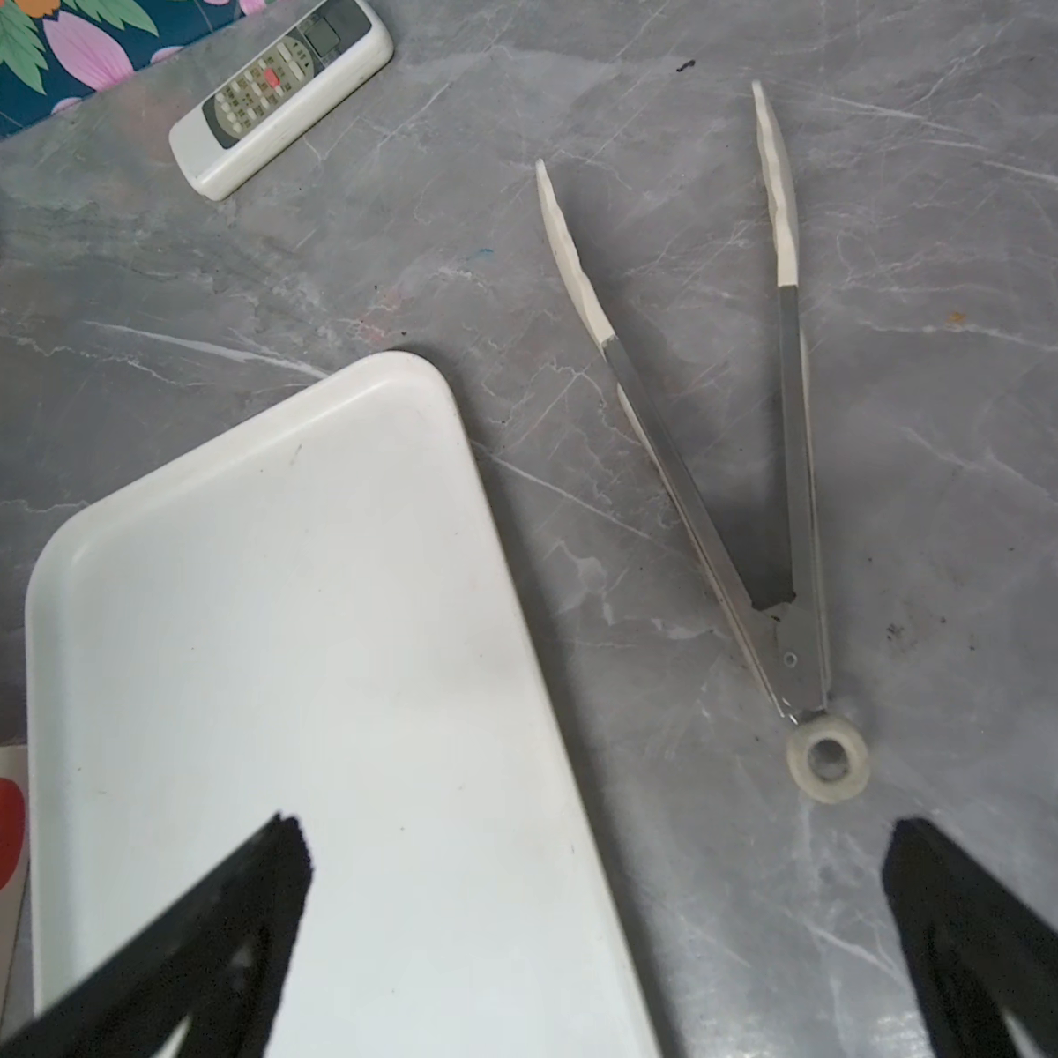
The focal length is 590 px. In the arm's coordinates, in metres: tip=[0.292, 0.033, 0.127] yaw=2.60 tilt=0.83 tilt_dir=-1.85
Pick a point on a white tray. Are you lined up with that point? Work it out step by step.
White tray: at (280, 641)
Where the gripper would land, going straight down: (680, 783)
Error right in the picture ≈ -0.162 m
Error up in the picture ≈ 0.047 m
Picture right, in the arm's axes = (cos(yaw), sin(yaw)) = (cos(2.60), sin(2.60)) = (-0.857, 0.516)
Picture up, in the arm's axes = (-sin(yaw), cos(yaw)) = (-0.516, -0.857)
Move = error right × picture right + error up × picture up = -0.162 × (-0.857, 0.516) + 0.047 × (-0.516, -0.857) = (0.115, -0.124) m
New position = tip + move = (0.292, 0.033) + (0.115, -0.124) = (0.407, -0.091) m
Distance to move = √(0.115² + (-0.124)²) = 0.169 m
Lined up (within 0.02 m)? 0.169 ≥ 0.02, so no
